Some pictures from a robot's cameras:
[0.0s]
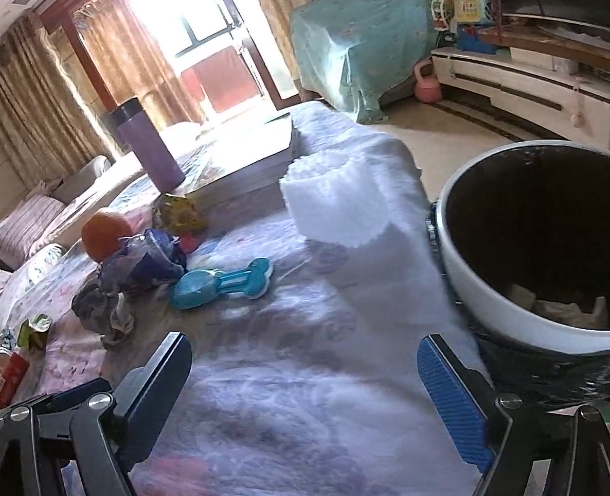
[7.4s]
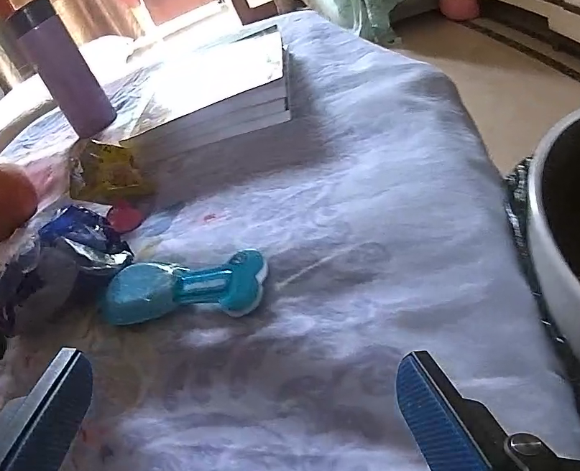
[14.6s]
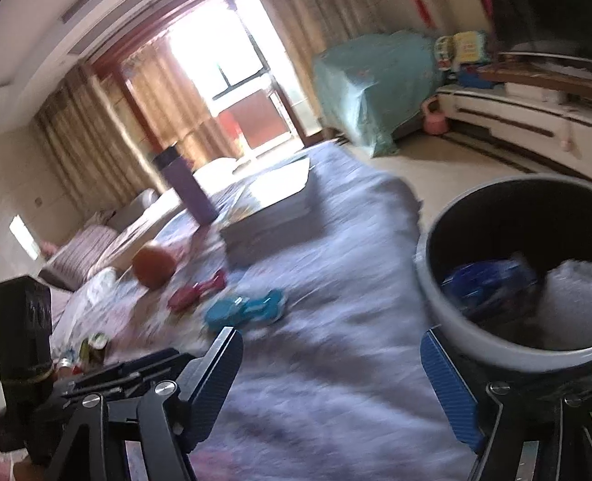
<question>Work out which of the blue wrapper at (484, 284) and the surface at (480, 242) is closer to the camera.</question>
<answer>The blue wrapper at (484, 284)</answer>
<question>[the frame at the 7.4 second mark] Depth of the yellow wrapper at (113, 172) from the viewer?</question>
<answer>About 34.2 cm</answer>
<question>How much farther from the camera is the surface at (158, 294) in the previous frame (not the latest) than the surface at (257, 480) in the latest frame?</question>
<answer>8.3 cm</answer>
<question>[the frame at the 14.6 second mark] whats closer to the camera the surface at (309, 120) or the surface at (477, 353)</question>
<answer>The surface at (477, 353)</answer>
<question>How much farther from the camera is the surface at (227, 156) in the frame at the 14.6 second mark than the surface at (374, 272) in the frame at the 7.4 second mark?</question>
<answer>366.4 cm</answer>
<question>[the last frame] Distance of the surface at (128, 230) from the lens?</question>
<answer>About 215.8 cm</answer>
